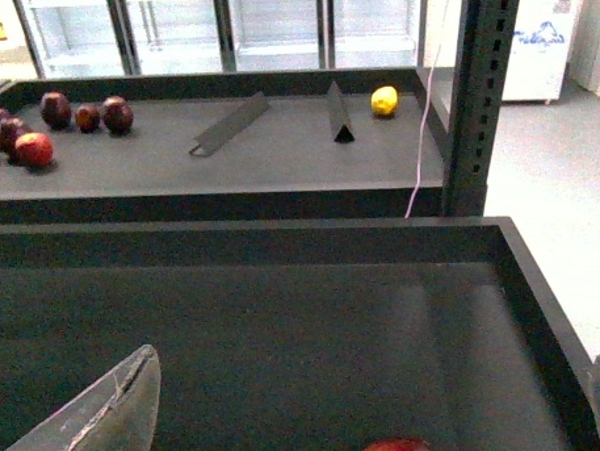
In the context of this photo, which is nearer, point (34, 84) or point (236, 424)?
point (236, 424)

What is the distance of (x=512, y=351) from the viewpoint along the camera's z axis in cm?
64.7

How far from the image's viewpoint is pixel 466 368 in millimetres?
628

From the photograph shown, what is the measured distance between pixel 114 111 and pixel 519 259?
99.3 centimetres

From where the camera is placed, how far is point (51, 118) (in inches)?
53.40

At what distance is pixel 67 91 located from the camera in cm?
148.9

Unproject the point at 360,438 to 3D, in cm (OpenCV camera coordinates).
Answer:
(6.4, 22.6, 54.0)

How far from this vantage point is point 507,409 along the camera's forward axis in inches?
22.25

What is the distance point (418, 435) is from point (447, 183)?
1.341ft

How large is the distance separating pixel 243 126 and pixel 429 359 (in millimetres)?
815

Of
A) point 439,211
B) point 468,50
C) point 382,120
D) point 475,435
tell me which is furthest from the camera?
point 382,120

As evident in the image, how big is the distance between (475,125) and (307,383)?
0.422 m

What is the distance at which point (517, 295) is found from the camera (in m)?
0.691

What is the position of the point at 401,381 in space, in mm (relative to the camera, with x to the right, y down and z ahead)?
(122, 188, 614)

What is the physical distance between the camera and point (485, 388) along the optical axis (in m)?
0.598

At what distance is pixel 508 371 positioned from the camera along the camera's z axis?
61.9cm

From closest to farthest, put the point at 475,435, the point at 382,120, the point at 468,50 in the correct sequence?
the point at 475,435 < the point at 468,50 < the point at 382,120

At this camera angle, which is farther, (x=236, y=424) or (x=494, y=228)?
(x=494, y=228)

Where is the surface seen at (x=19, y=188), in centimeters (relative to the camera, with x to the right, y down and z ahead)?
(-56.2, -7.3, 108.2)

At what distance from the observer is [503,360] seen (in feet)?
2.083

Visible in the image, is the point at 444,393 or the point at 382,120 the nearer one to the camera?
the point at 444,393

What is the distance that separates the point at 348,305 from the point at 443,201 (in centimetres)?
24.1

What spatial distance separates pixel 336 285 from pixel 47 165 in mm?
746
